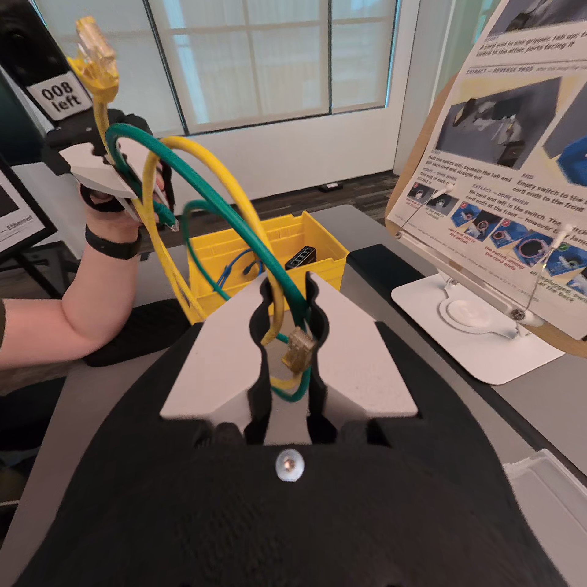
Question: Which is the more faraway one, pixel (59, 75) or pixel (140, 190)?
Answer: pixel (59, 75)

Question: Can you measure pixel (578, 542) to pixel (482, 88)? (Unit: cm)
Answer: 47.9

Question: Distance from camera: which is greater, pixel (482, 88) or pixel (578, 542)?
Answer: pixel (482, 88)

Question: What is the depth value of pixel (370, 50)? (Unit: cm)
Answer: 252.6

